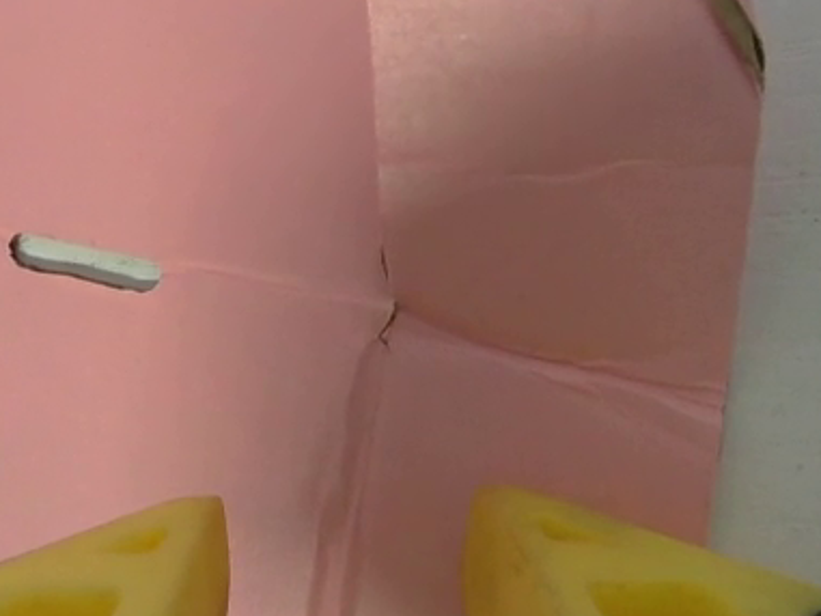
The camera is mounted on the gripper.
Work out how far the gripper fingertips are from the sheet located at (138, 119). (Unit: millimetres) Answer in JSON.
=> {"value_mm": 57}
